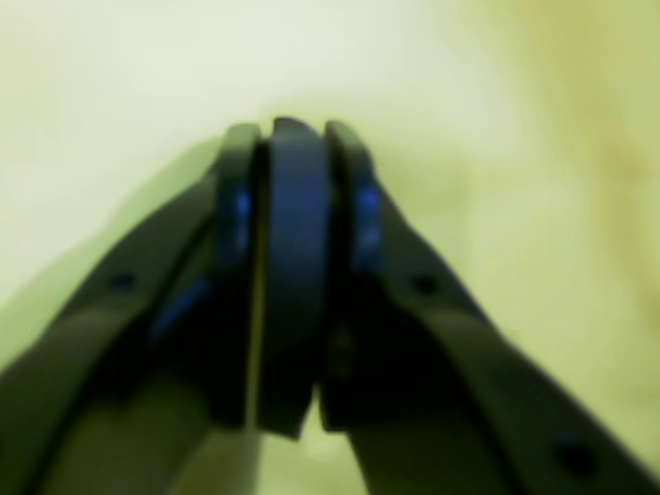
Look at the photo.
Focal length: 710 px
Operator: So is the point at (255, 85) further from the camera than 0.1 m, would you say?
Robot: Yes
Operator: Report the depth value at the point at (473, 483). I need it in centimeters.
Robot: 7 cm
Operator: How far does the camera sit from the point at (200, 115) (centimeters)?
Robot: 12 cm
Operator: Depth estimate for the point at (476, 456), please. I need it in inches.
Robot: 3 in
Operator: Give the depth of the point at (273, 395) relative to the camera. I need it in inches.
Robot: 4 in
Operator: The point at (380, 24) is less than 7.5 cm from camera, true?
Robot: No
